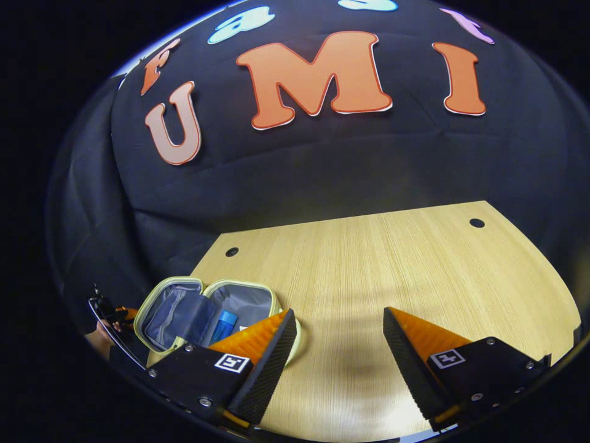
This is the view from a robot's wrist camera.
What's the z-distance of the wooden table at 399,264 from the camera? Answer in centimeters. It's about 42.1 centimeters away.
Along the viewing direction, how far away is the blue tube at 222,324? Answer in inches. Looks like 14.7 inches.
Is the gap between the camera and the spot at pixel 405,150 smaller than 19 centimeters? no
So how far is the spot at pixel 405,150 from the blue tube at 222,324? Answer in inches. Estimated: 26.4 inches.
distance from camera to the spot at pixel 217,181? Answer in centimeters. The camera is 60.5 centimeters from the spot at pixel 217,181.
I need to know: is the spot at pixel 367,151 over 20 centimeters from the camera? yes
